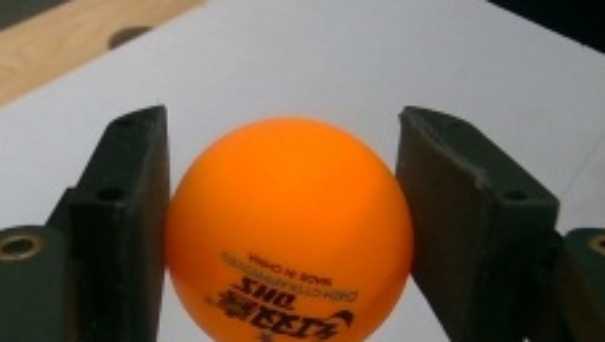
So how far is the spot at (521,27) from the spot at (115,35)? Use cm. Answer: 34.4 centimeters.
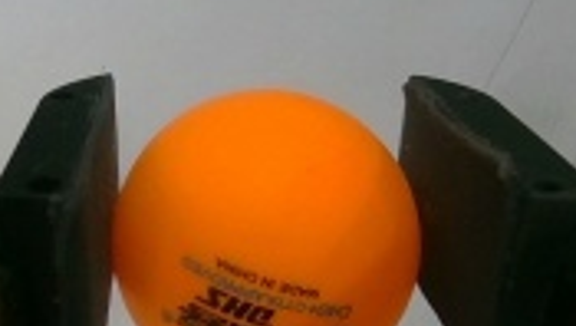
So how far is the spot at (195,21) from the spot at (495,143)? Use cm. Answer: 22.9 centimeters.
